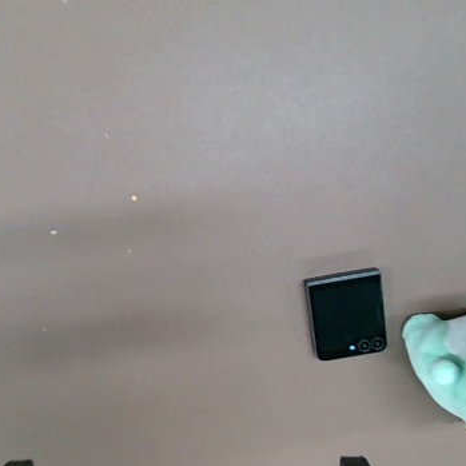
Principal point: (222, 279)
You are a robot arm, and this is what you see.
Locate the black phone in 3D relative to the camera. Output x, y, z in centimetres, where the axes are x right, y down, z forward. (11.7, 2.0, 49.4)
